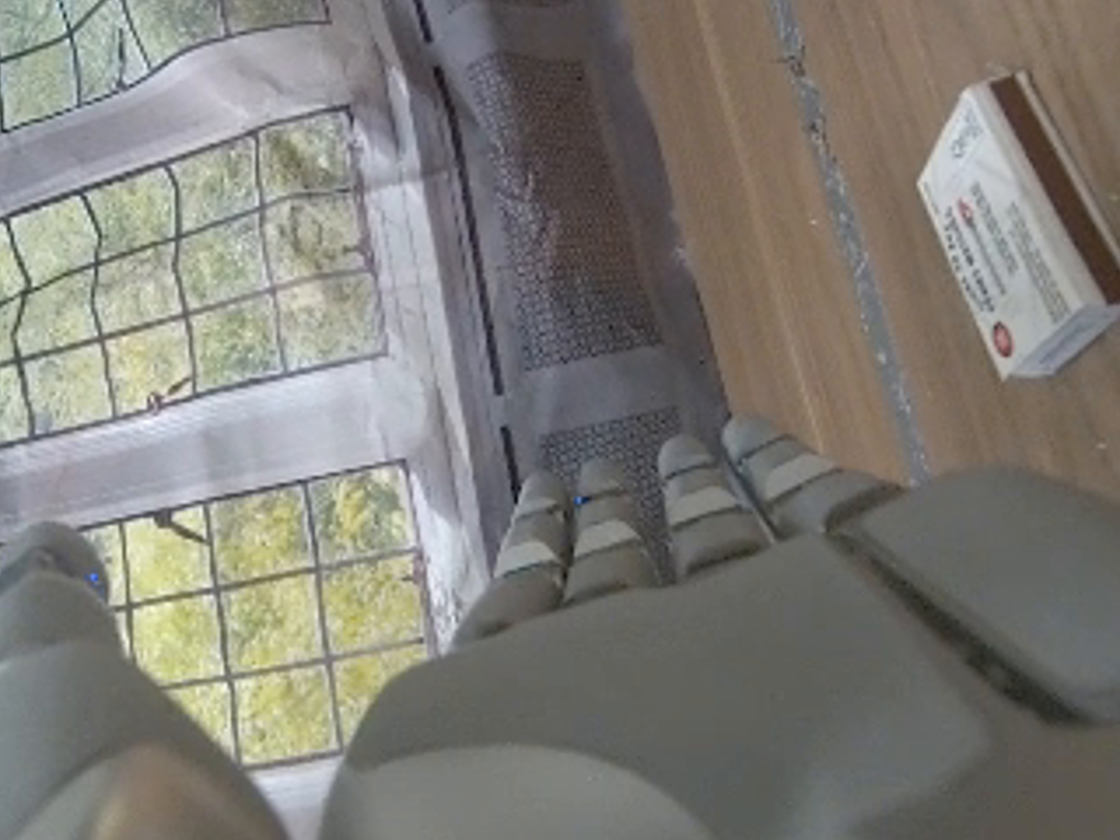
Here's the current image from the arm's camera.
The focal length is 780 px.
**Question:** What does the box at (1037, 264) measure lengthwise? No need to be exact. Use a full sentence.
**Answer:** The estimate for the length of the box at (1037, 264) is 0.06 m.

**Question:** What distance separates the box at (1037, 264) from the camera? No need to be exact. Use a full sentence.
**Answer:** The distance from the camera to the box at (1037, 264) is 0.16 m.

